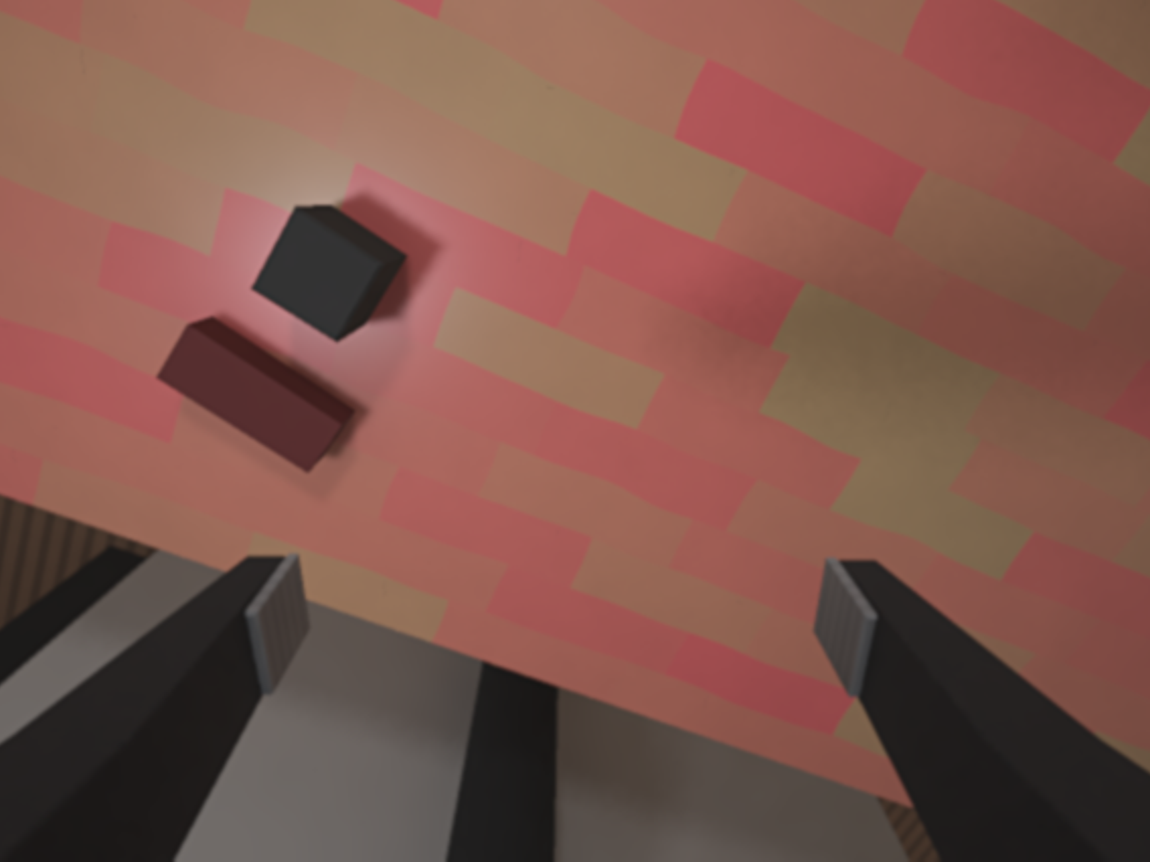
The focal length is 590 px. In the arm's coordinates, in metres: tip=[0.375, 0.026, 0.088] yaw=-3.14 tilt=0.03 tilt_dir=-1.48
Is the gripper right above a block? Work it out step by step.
Block: pixel (254, 391)
Where the gripper would land: (566, 355)
Gap right in the picture ≈ -0.137 m
Gap up in the picture ≈ -0.013 m
Picture right, in the arm's axes = (cos(yaw), sin(yaw)) = (cos(-3.14), sin(-3.14)) = (-1.000, -0.002)
Picture up, in the arm's axes = (-sin(yaw), cos(yaw)) = (0.002, -1.000)
Move = gap right · picture right + gap up · picture up = -0.137 · (-1.000, -0.002) + (-0.013) · (0.002, -1.000) = (0.137, 0.013) m
Target = tip + move = (0.375, 0.026) + (0.137, 0.013) = (0.512, 0.039) m
Length of the move = √(0.137² + 0.013²) = 0.138 m
Lined up (within 0.02 m)? 0.138 ≥ 0.02, so no
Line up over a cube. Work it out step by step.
Cube: pixel (329, 270)
Where the gripper would land: (566, 355)
Gap right in the picture ≈ -0.091 m
Gap up in the picture ≈ 0.043 m
Picture right, in the arm's axes = (cos(yaw), sin(yaw)) = (cos(-3.14), sin(-3.14)) = (-1.000, -0.002)
Picture up, in the arm's axes = (-sin(yaw), cos(yaw)) = (0.002, -1.000)
Move = gap right · picture right + gap up · picture up = -0.091 · (-1.000, -0.002) + 0.043 · (0.002, -1.000) = (0.091, -0.043) m
Target = tip + move = (0.375, 0.026) + (0.091, -0.043) = (0.466, -0.017) m
Length of the move = √(0.091² + (-0.043)²) = 0.101 m
Lined up before the move (within 0.02 m)? 0.101 ≥ 0.02, so no
